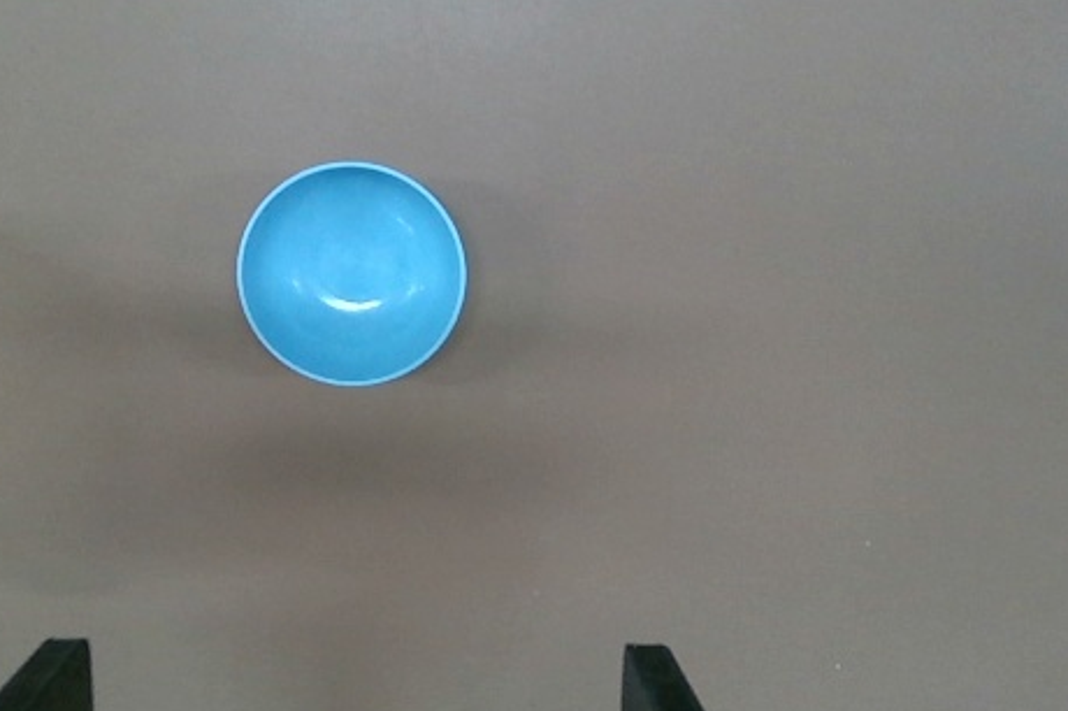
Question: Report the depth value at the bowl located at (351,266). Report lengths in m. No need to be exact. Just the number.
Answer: 0.57

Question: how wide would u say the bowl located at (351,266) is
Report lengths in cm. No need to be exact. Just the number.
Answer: 14

